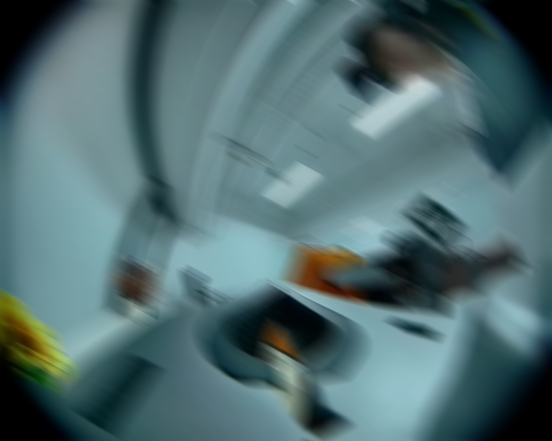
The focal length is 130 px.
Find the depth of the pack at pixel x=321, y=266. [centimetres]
16 cm
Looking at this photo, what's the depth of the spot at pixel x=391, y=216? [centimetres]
225 cm
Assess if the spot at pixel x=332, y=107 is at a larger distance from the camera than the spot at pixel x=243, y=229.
no
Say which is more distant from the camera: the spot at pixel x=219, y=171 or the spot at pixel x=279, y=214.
the spot at pixel x=279, y=214
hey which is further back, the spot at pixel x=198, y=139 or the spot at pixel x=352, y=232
the spot at pixel x=352, y=232
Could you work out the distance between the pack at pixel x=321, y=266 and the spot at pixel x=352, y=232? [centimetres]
335 cm
